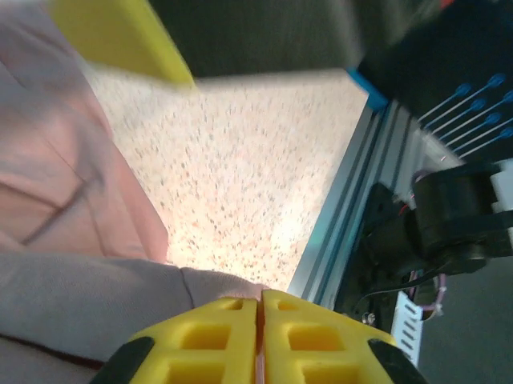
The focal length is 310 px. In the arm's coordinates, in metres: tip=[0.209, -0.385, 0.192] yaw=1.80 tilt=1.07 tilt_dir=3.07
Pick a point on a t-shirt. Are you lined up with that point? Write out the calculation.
T-shirt: pixel (71, 199)
Going straight down, the gripper lands at: (147, 342)
Offset right in the picture ~ -0.072 m
Offset up in the picture ~ 0.082 m
Picture right, in the arm's axes = (cos(yaw), sin(yaw)) = (cos(1.80), sin(1.80)) = (-0.227, 0.974)
Picture up, in the arm's axes = (-sin(yaw), cos(yaw)) = (-0.974, -0.227)
Move = offset right * picture right + offset up * picture up = -0.072 * (-0.227, 0.974) + 0.082 * (-0.974, -0.227) = (-0.064, -0.089) m
Goal = tip + move = (0.209, -0.385) + (-0.064, -0.089) = (0.145, -0.474) m
Length of the move = sqrt((-0.064)**2 + (-0.089)**2) = 0.110 m
Lined up (within 0.02 m)? 0.110 >= 0.02, so no
